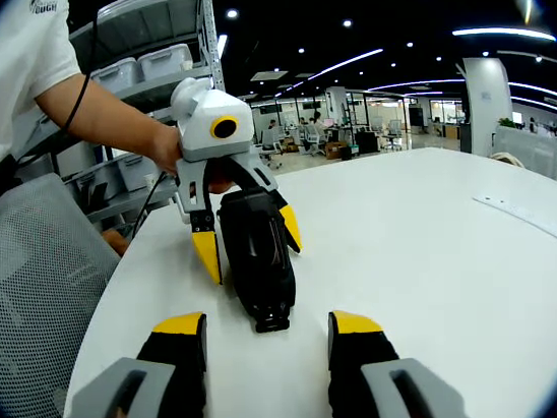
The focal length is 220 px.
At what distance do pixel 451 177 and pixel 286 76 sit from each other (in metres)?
6.03

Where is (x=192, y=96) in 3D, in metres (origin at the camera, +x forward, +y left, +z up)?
(0.176, 0.082, 0.110)

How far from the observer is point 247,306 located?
0.14 metres

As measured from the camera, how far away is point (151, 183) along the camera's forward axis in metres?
1.02

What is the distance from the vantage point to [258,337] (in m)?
0.13

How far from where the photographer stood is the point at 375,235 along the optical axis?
23.4 cm

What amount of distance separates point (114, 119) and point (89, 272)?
213mm

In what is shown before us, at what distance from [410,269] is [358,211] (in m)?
0.15

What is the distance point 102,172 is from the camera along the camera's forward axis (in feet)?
3.15

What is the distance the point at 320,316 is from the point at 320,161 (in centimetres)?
452.9

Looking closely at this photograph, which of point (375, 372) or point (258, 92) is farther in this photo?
point (258, 92)

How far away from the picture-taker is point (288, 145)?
5514mm

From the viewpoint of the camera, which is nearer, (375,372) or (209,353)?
(375,372)

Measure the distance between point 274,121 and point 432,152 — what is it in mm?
5288

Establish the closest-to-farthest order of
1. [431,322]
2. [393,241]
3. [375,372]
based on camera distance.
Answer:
[375,372], [431,322], [393,241]

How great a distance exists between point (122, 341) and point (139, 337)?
20mm

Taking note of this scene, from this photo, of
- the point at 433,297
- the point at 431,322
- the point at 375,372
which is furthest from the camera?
the point at 433,297

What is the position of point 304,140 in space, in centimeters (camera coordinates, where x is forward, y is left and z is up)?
(523.5, -66.4, 172.2)

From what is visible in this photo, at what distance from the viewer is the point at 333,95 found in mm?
5243

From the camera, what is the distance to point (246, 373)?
0.343ft

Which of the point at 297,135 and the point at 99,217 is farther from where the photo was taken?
the point at 297,135

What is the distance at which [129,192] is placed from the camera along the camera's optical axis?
1.07 metres

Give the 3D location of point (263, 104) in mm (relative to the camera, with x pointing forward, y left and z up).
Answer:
(5471, 384, 2909)
